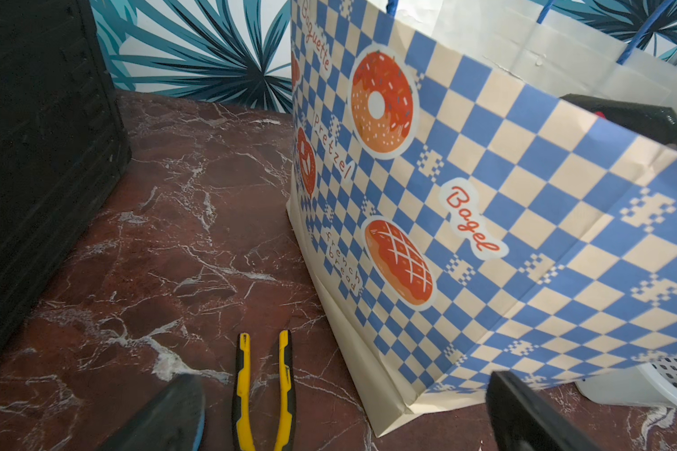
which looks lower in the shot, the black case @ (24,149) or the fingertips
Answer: The fingertips.
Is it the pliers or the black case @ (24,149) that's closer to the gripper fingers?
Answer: The pliers.
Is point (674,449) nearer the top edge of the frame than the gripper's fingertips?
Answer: No.
